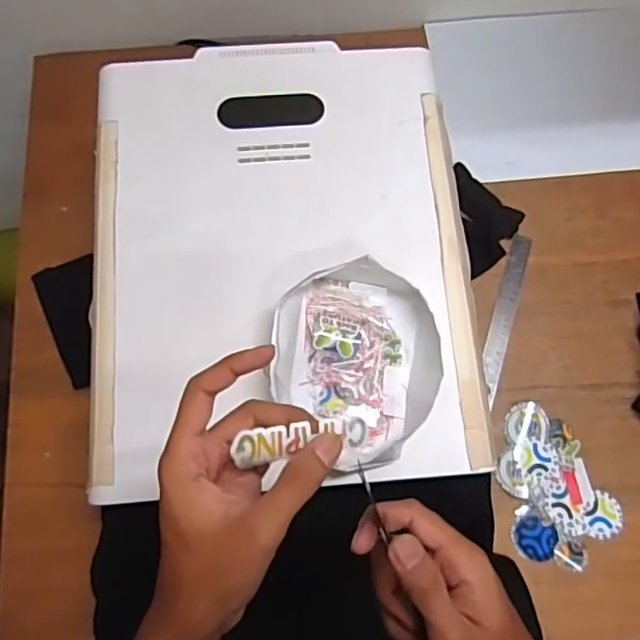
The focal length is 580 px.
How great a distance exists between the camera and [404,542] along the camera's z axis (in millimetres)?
320

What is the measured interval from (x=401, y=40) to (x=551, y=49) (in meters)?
0.258

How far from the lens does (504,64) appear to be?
3.273 ft

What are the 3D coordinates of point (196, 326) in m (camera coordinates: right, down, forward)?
(-0.130, 0.007, 0.608)

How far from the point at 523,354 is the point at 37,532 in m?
0.650

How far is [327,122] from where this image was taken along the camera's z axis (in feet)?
2.184

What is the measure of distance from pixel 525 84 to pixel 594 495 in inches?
27.15

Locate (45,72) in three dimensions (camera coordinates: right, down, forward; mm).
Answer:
(-431, -390, 905)

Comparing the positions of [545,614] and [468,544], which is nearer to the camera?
[468,544]

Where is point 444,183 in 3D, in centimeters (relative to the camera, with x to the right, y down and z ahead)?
(14.1, -15.4, 65.1)

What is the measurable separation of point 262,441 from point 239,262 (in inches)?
13.63

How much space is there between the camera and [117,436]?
56.9 centimetres

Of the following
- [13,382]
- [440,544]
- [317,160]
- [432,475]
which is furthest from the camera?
[13,382]

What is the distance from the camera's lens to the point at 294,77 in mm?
682

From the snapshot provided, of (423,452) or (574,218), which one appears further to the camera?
(574,218)

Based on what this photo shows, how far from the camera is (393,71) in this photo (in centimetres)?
68.4

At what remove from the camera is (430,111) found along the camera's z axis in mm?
674

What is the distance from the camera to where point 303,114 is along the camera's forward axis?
0.670 meters

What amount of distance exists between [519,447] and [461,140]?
577 mm

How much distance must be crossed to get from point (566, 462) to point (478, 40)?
2.341 ft

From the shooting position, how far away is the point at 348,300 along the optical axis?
0.599 meters

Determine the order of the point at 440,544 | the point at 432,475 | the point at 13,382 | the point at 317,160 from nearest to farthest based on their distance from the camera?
the point at 440,544, the point at 432,475, the point at 317,160, the point at 13,382
